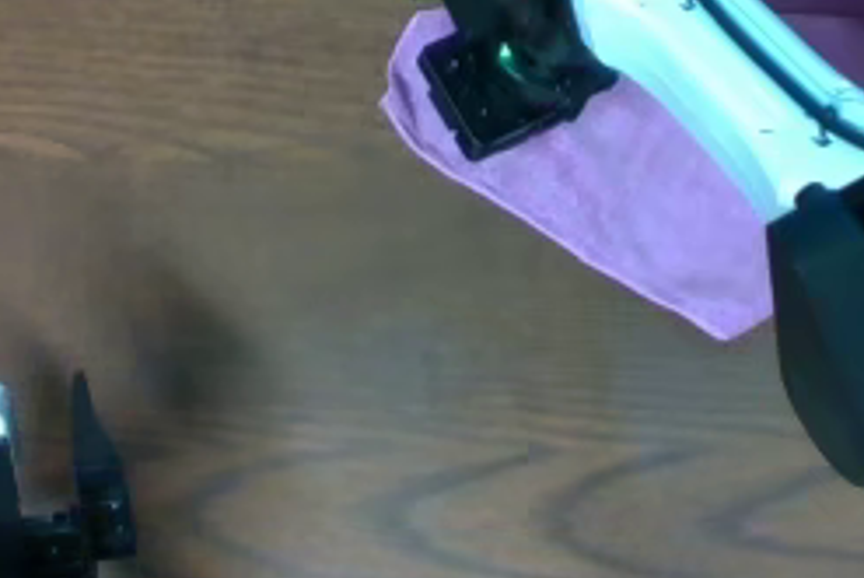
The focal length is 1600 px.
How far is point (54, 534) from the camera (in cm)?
69.4
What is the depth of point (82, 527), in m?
0.699
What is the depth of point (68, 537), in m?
0.698
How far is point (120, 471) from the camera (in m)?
0.715
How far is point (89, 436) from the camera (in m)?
0.731
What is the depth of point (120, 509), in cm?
72.7
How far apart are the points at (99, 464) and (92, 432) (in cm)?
2.4
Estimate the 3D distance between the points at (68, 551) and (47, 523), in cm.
2.1
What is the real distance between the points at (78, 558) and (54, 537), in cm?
2.3
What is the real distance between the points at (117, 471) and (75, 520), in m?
0.029
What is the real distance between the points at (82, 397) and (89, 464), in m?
0.052
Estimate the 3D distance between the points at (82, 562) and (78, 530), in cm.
2.9
